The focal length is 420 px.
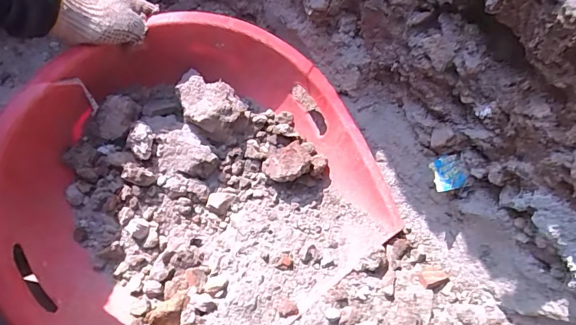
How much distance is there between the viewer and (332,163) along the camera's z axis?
57.2 centimetres

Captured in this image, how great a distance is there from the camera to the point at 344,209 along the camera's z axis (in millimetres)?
542

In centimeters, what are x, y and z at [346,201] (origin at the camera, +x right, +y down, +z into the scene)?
(7.6, 5.1, 54.6)

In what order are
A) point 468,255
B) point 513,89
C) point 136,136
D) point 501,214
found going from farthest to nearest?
point 136,136
point 468,255
point 501,214
point 513,89

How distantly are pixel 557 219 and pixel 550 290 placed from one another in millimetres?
88

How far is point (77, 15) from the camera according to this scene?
19.01 inches

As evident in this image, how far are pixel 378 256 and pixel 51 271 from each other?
1.216ft

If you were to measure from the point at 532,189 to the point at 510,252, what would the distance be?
0.306ft

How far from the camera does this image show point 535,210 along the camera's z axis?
386 millimetres

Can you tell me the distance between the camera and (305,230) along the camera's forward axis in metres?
0.530

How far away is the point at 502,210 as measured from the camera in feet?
1.419

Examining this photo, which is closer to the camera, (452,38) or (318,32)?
(452,38)

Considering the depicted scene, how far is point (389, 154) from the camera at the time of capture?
55.6cm

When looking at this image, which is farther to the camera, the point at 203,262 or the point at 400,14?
the point at 203,262

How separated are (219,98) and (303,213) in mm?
190

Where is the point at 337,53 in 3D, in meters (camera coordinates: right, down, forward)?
(0.067, -0.147, 0.567)

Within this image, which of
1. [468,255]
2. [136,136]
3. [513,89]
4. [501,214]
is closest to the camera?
[513,89]

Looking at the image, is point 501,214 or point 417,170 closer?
point 501,214

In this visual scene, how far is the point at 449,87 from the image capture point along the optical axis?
0.440 m

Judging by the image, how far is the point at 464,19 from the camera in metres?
0.416

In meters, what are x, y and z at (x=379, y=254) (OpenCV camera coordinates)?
(0.105, 0.105, 0.479)

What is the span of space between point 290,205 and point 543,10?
35.1 cm

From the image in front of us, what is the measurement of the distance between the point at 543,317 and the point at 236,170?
1.278 feet
